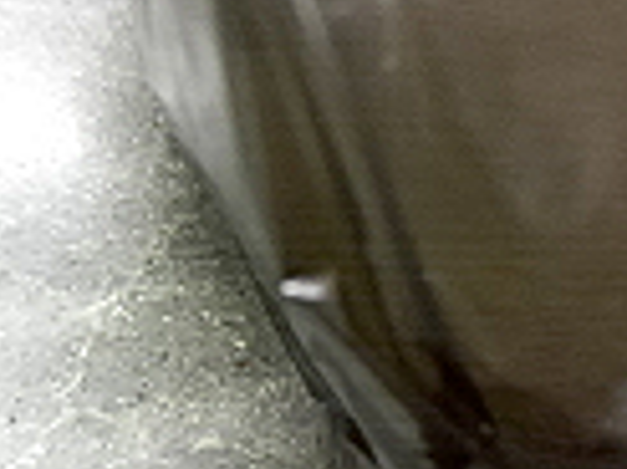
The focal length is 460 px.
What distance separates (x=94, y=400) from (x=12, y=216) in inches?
3.40

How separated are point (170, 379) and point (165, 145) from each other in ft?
0.363

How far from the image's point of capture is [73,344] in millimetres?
210

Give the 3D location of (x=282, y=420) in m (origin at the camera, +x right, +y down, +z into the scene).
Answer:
(-0.015, 0.096, 0.241)

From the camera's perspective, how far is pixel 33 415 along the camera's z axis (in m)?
0.206

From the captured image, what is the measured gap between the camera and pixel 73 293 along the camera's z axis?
0.696 ft

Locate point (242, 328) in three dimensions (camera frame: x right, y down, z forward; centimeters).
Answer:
(-3.5, 4.7, 23.5)

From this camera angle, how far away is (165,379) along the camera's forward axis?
222 millimetres

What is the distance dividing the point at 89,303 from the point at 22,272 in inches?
1.13

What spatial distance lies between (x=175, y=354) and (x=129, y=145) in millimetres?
100

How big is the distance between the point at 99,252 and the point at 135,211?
0.077ft

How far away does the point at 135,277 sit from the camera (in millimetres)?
220

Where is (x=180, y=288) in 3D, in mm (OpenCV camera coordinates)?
(-62, 25, 225)

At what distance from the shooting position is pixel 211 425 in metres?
0.229

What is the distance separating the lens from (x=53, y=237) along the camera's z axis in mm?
211

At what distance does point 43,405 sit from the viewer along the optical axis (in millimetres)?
207

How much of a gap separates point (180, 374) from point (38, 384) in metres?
0.057

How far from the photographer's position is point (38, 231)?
0.210 metres
